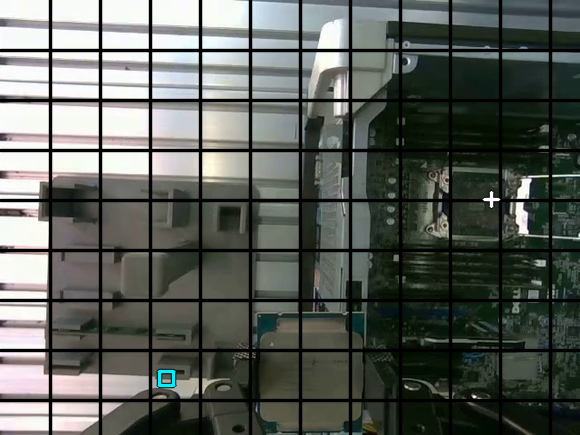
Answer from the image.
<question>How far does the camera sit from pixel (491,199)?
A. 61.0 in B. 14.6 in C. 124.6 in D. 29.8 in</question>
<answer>B</answer>
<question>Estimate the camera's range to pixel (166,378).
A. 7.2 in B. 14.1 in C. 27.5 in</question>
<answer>B</answer>
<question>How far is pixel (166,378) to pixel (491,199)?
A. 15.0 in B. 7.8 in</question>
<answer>A</answer>
